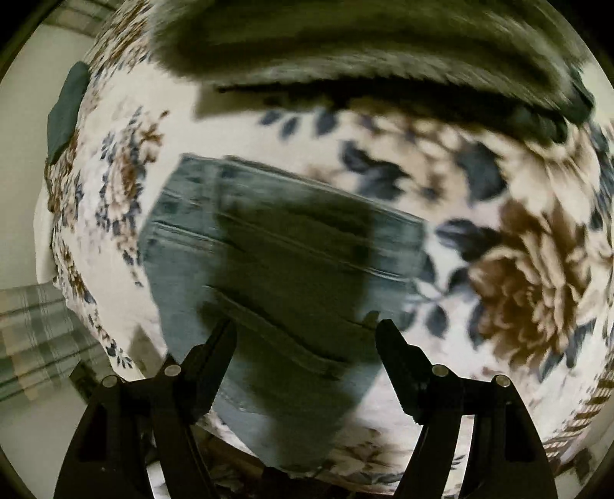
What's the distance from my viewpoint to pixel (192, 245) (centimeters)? I'd say 21 cm.
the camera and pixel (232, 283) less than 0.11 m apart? No
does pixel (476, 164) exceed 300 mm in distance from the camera No
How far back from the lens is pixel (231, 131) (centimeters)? I'd estimate 18 cm.
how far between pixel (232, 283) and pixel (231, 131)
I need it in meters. That's roughly 0.14 m.
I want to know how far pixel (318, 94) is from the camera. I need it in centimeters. The camera is 16 cm from pixel (318, 94).
